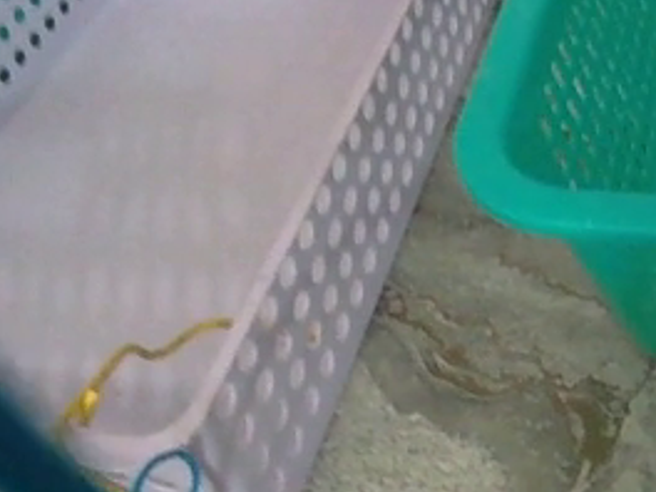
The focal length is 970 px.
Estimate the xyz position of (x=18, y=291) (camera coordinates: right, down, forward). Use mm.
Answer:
(-126, 18, 417)

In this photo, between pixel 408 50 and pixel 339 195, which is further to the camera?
pixel 408 50

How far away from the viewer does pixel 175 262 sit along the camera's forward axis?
1.320 feet

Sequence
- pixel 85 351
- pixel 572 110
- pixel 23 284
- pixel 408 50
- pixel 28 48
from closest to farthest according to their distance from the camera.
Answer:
1. pixel 572 110
2. pixel 408 50
3. pixel 85 351
4. pixel 23 284
5. pixel 28 48

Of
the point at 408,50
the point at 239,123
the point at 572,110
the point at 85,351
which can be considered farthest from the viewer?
the point at 239,123

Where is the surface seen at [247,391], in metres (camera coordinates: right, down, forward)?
(-0.020, 0.038, 0.259)

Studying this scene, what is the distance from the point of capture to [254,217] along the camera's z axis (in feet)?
1.330

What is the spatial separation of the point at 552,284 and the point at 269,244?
117mm

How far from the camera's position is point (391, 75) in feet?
1.092

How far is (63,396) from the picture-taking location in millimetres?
371

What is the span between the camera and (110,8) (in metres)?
0.561

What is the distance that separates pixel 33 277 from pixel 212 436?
0.664 ft

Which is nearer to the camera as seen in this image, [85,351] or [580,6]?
[580,6]

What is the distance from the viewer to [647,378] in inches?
11.86

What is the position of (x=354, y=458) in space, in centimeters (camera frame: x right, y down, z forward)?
(0.9, 6.8, 31.6)

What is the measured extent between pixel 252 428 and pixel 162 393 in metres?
0.100

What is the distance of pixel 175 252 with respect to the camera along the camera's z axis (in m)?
0.406

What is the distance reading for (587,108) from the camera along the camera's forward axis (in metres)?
0.296

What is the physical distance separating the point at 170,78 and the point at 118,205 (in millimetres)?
89

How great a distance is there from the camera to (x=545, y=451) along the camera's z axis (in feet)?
0.971

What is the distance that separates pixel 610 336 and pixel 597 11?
109 millimetres

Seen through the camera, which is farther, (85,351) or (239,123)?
(239,123)

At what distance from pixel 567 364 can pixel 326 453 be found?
8.4 cm
